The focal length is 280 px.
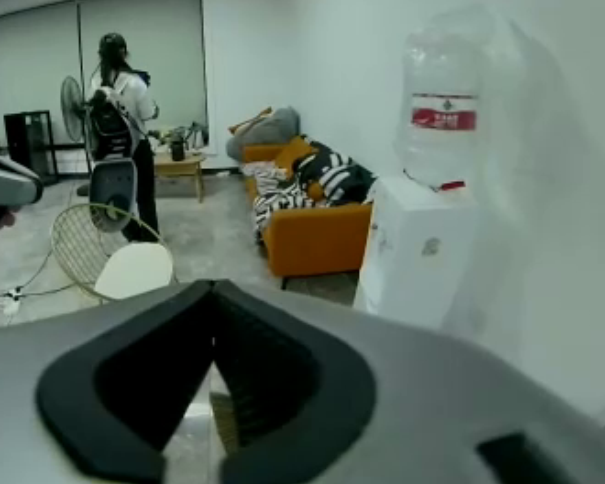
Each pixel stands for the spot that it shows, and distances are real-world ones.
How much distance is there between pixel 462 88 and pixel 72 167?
4.279m

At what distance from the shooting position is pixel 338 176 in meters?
1.767

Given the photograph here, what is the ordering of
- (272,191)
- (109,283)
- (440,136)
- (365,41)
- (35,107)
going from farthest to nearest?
(35,107) → (272,191) → (365,41) → (109,283) → (440,136)

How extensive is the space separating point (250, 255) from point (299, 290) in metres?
0.487

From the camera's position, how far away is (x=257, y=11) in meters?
2.752

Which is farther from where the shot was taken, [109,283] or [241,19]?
[241,19]

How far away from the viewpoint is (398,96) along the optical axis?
1412 millimetres

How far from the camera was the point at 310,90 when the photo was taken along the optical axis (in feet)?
8.503

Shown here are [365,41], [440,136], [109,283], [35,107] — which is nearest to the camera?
[440,136]

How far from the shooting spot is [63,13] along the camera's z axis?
197.3cm

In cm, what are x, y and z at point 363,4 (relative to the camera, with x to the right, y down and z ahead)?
(51.8, -145.0, 143.3)

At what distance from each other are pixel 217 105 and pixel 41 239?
259.7cm

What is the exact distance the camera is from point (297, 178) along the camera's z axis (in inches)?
78.03

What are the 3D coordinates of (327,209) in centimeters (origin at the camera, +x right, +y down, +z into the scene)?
(13.5, -16.8, 155.5)

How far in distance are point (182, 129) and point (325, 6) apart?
2460mm

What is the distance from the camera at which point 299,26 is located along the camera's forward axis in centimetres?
252.6

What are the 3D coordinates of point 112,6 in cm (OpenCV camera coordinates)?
(-242.6, -313.2, 223.5)

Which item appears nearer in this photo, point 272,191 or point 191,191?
point 272,191

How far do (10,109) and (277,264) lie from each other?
14.938 ft

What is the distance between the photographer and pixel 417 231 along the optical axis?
36.85 inches

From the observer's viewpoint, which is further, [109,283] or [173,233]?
[173,233]

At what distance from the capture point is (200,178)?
284.7 centimetres

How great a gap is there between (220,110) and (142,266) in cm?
278.7
